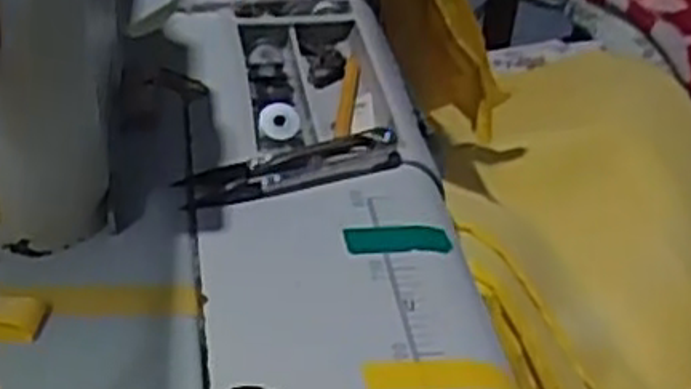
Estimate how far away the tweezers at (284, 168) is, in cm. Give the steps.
Edge pixels: (185, 194), (397, 144)
Actual size across the view ≈ 9.9 cm
Size in pixels = √((397 - 185)² + (194 - 144)²) = 218 px
Focal length ≈ 1040 px
Depth = focal length · actual size / size in pixels = 1040 · 9.9 / 218 = 47.2 cm
